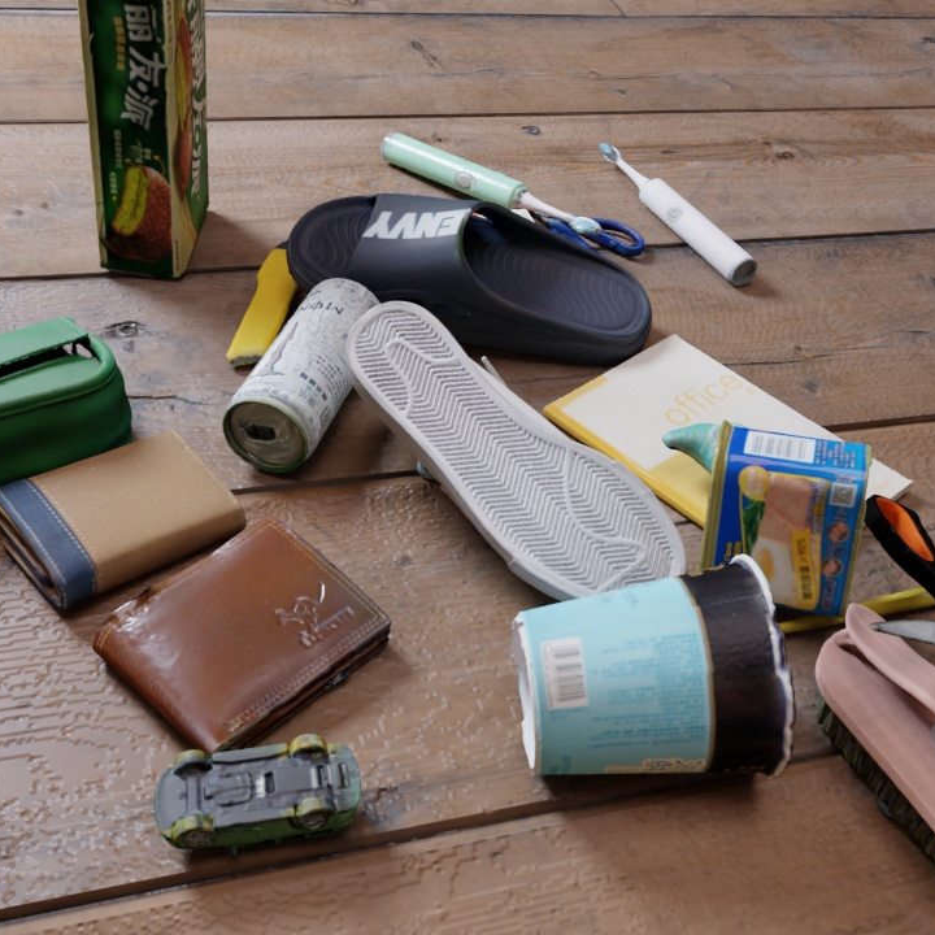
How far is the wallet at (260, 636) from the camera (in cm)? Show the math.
Edges: (148, 705), (338, 568)
Real size parallel to the image plane ≈ 12.1 cm
Apparent size = √((338 − 148)² + (705 − 568)²) = 234 px
Focal length ≈ 1190 px
Depth = focal length × real size ÷ apparent size = 1190 × 12.1 ÷ 234 = 61.5 cm
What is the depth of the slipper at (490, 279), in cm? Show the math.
Edges: (296, 222), (649, 337)
Real size parallel to the image plane ≈ 26.1 cm
Apparent size = √((649 − 296)² + (337 − 222)²) = 371 px
Depth = focal length × real size ÷ apparent size = 1190 × 26.1 ÷ 371 = 83.7 cm
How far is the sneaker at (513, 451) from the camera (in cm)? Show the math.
Edges: (358, 318), (682, 574)
Real size parallel to the image plane ≈ 24.5 cm
Apparent size = √((682 − 358)² + (574 − 318)²) = 413 px
Depth = focal length × real size ÷ apparent size = 1190 × 24.5 ÷ 413 = 70.6 cm
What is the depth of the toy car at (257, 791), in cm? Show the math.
Edges: (154, 808), (360, 779)
Real size parallel to the image plane ≈ 9.4 cm
Apparent size = √((360 − 154)² + (808 − 779)²) = 208 px
Depth = focal length × real size ÷ apparent size = 1190 × 9.4 ÷ 208 = 53.8 cm
